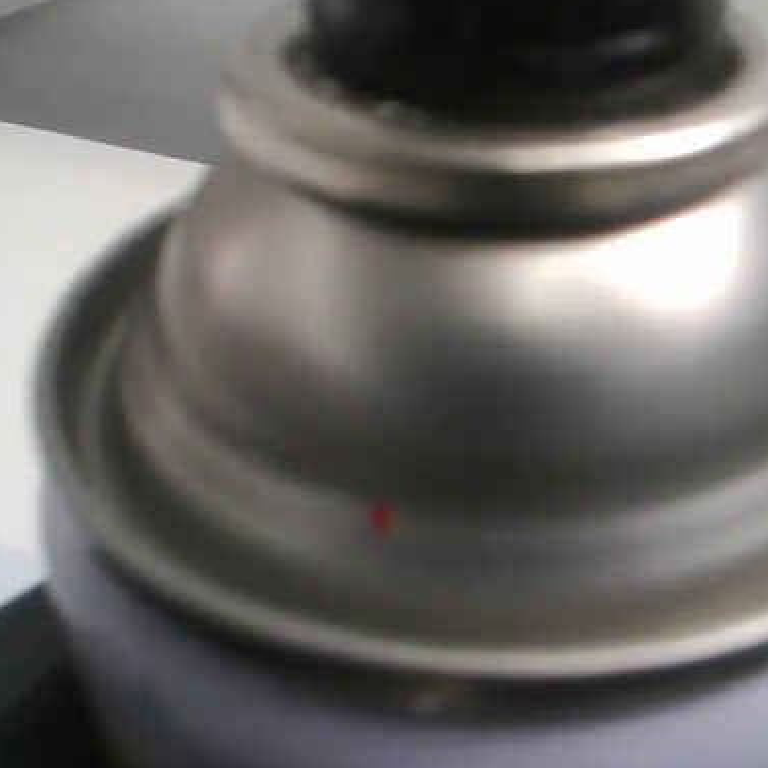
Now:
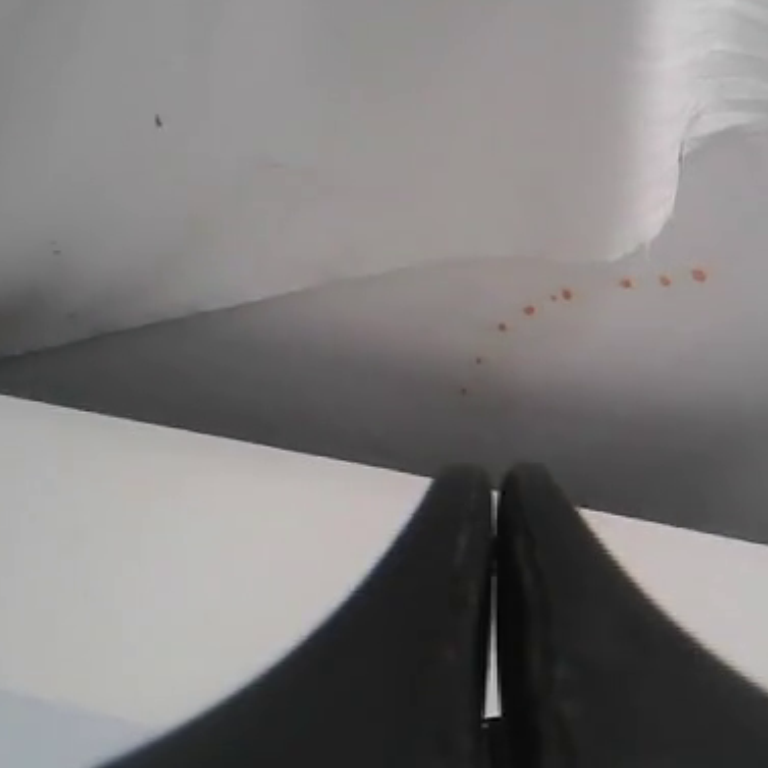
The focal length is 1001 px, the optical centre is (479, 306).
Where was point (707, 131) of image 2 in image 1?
out of view
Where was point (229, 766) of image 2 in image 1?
on the gripper
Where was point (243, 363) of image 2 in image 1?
[149, 82]
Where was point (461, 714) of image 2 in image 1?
on the gripper
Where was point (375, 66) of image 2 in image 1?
out of view
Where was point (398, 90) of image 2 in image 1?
out of view
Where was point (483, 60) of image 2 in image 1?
out of view
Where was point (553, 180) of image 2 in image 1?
out of view
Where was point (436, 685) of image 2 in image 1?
on the gripper
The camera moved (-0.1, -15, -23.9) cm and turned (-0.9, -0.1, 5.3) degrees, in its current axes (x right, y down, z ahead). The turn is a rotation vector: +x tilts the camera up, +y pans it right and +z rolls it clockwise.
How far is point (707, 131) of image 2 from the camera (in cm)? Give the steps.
In image 1: out of view, so can't triangulate
Estimated depth ≈ 50.8 cm
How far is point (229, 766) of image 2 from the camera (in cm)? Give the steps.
In image 1: it moves with the camera, so can't triangulate
Estimated depth ≈ 5.6 cm
